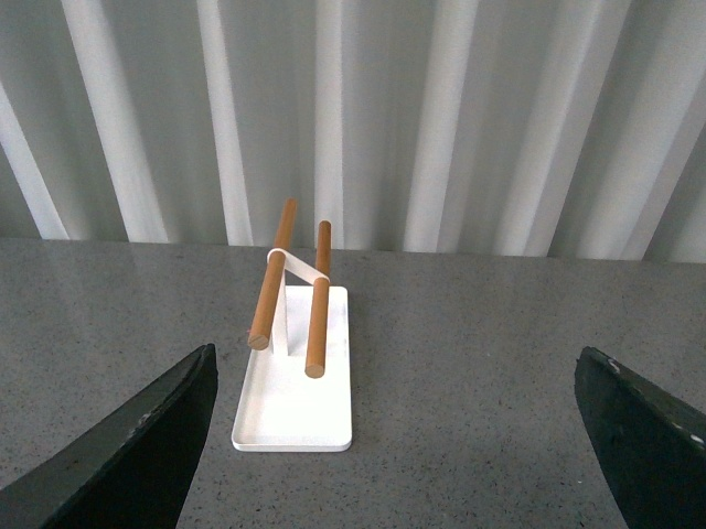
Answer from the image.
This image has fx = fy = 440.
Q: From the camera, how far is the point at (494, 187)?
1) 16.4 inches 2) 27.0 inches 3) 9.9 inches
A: 2) 27.0 inches
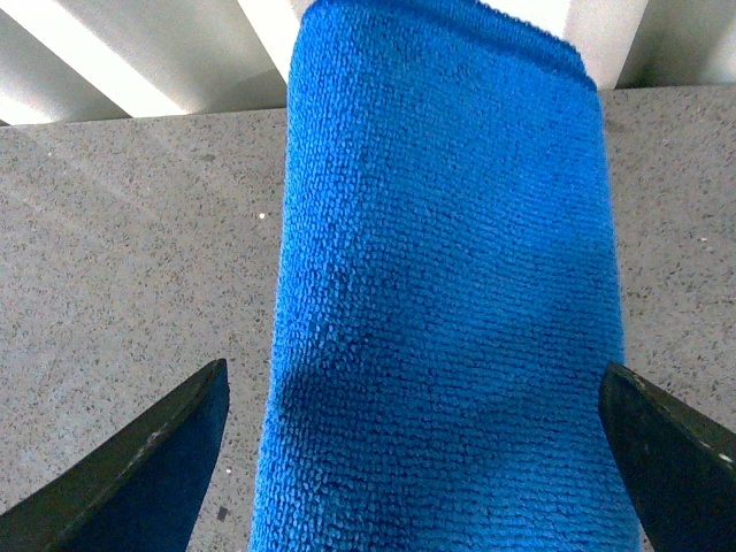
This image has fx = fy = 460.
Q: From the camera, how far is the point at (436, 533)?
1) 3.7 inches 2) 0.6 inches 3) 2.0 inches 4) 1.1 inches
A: 1) 3.7 inches
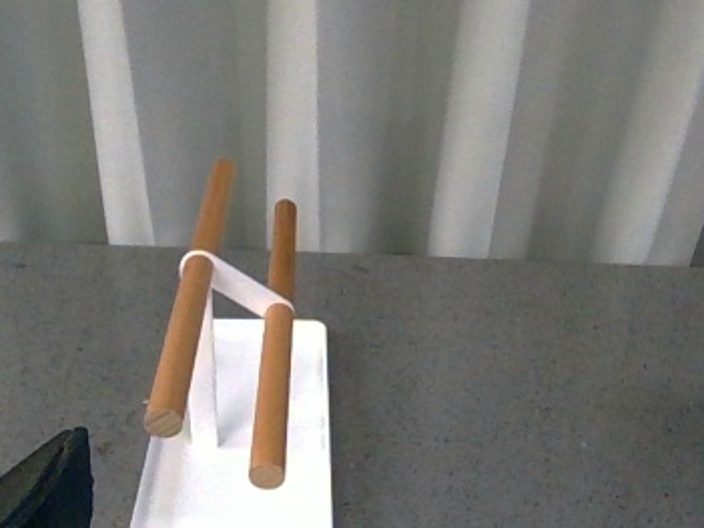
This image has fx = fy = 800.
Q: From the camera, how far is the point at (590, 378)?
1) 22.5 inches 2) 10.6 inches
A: 1) 22.5 inches
